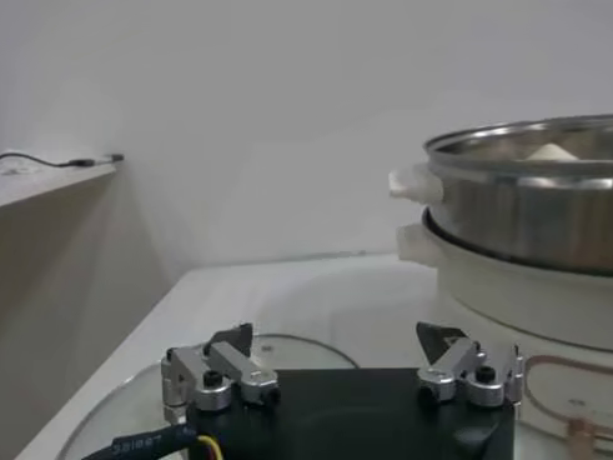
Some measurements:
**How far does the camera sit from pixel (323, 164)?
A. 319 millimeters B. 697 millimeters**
B

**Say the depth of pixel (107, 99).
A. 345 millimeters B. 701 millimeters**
B

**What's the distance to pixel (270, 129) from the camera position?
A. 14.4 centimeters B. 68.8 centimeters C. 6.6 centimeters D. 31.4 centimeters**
B

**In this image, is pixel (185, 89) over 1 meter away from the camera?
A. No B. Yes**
A

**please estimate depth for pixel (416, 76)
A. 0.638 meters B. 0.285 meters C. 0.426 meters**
A

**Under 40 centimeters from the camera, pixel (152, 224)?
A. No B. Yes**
A

